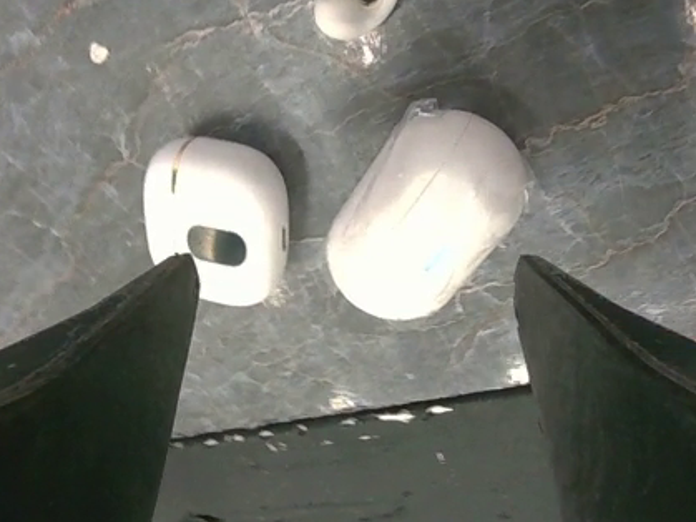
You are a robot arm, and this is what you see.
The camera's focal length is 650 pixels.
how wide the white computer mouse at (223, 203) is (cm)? 4.4cm
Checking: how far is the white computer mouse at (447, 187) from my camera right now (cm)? 16.0cm
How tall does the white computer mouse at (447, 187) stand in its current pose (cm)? 2.5cm
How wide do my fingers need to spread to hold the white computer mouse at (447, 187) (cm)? 3.8cm
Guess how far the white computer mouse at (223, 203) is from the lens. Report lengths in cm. 18.6cm
